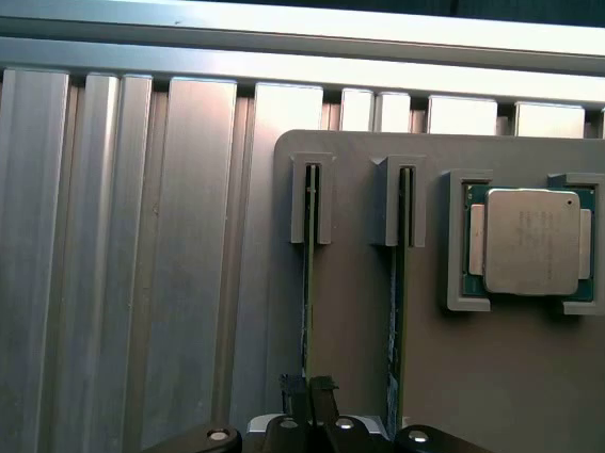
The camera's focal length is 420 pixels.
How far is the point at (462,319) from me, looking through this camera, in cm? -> Maybe 18 centimetres.
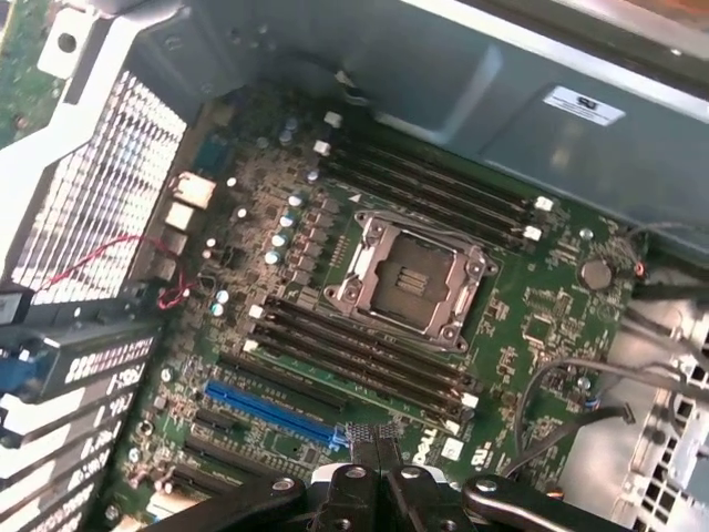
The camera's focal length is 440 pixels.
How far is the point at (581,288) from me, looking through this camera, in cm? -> Maybe 30 centimetres.
